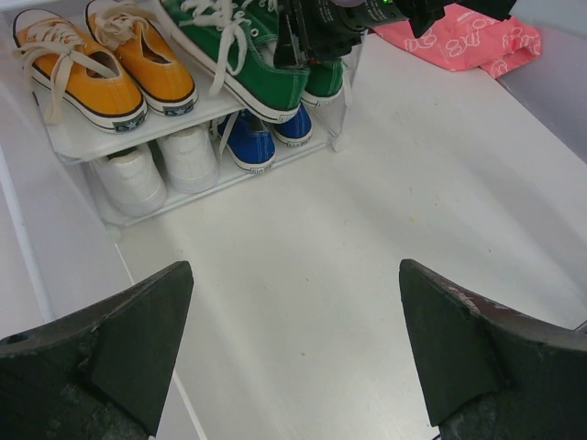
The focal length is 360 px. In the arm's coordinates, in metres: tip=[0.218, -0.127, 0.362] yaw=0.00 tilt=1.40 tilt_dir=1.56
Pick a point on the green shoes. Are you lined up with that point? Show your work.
Green shoes: pixel (248, 55)
Going straight down, the gripper lands at: (272, 372)
Error right in the picture ~ -0.046 m
Error up in the picture ~ 0.333 m
Picture right, in the arm's axes = (cos(yaw), sin(yaw)) = (cos(0.00), sin(0.00)) = (1.000, 0.000)
Picture up, in the arm's axes = (-sin(yaw), cos(yaw)) = (0.000, 1.000)
Move = error right * picture right + error up * picture up = -0.046 * (1.000, 0.000) + 0.333 * (0.000, 1.000) = (-0.046, 0.333) m
New position = tip + move = (0.218, -0.127) + (-0.046, 0.333) = (0.172, 0.206) m
Length of the move = sqrt((-0.046)**2 + 0.333**2) = 0.336 m
Lined up (within 0.02 m)? 0.336 >= 0.02, so no
